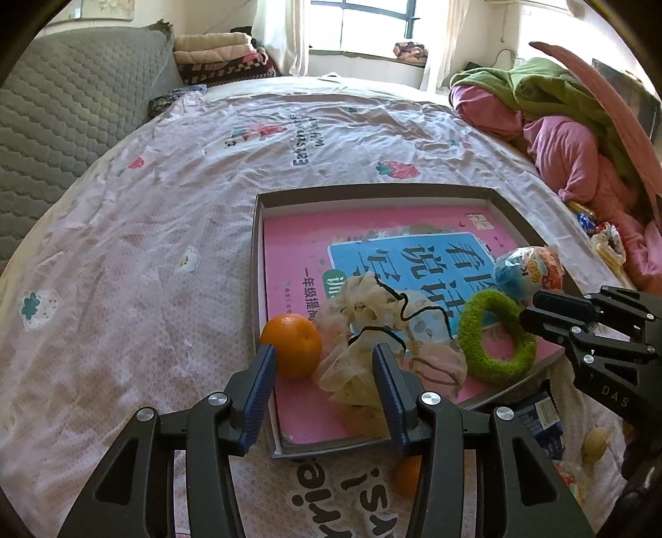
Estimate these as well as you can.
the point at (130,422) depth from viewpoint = 5.5 cm
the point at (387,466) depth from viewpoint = 12.0 cm
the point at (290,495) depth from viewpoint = 10.8 cm
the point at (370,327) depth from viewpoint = 13.1 cm
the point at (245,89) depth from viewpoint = 86.2 cm
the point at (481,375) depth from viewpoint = 14.2 cm
